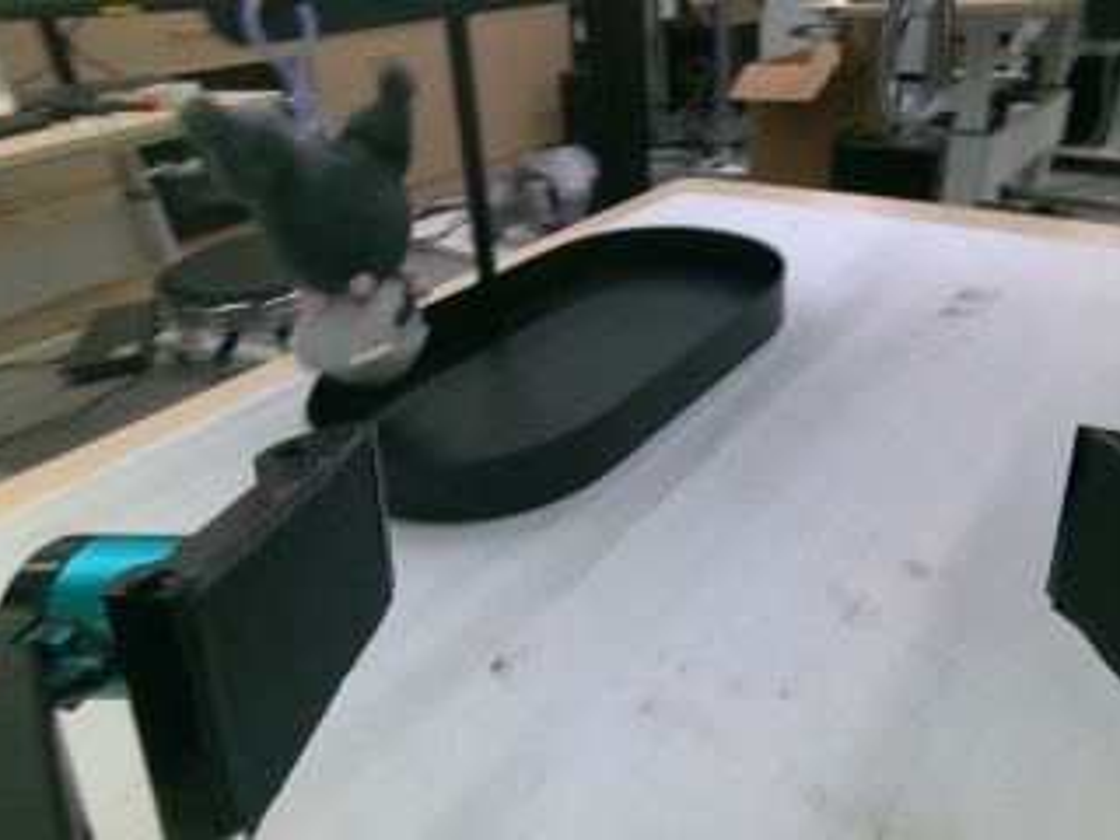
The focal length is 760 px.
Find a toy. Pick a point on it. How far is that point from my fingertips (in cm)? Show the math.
Where the fingertips would meet: pixel (713, 462), depth ≈ 11.2 cm
Toy: pixel (320, 190), depth ≈ 29.1 cm
Forward = object depth - fingertip depth = 29.1 - 11.2 = 17.9 cm
Right of the fingertips ≈ -13.4 cm
Down from the fingertips ≈ -9.4 cm
Straight-line distance = √(forward² + right² + down²) = √(17.9² + (-13.4)² + (-9.4)²) = 24.3 cm
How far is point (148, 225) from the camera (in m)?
1.669
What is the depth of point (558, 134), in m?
3.440
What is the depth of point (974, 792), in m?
0.194
